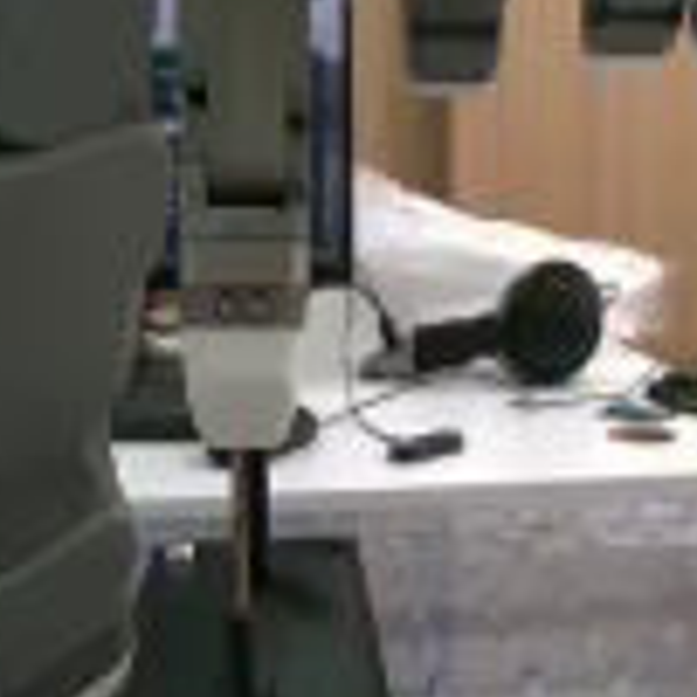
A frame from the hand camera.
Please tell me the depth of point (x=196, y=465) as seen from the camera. approx. 72.3 cm
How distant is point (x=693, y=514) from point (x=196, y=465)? approx. 43.6 cm
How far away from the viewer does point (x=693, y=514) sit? approx. 36.7 cm
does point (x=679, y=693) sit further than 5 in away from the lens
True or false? true
